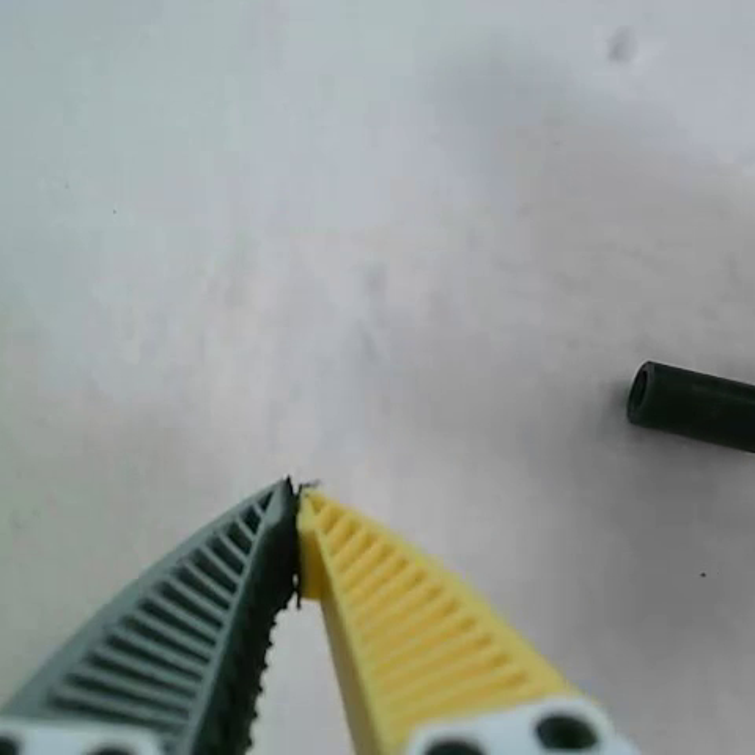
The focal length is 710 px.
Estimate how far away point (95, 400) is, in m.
0.224
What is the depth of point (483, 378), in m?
0.205
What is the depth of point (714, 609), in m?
0.177
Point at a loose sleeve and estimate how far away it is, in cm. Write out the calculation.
Location: (705, 408)
Edge pixels: (698, 439), (712, 376)
Span in pixels = √((712 − 698)² + (439 − 376)²) = 65 px
Actual span ≈ 1.7 cm
Distance from the camera = focal length × actual span ÷ span in pixels = 710 × 1.7 ÷ 65 = 18.6 cm
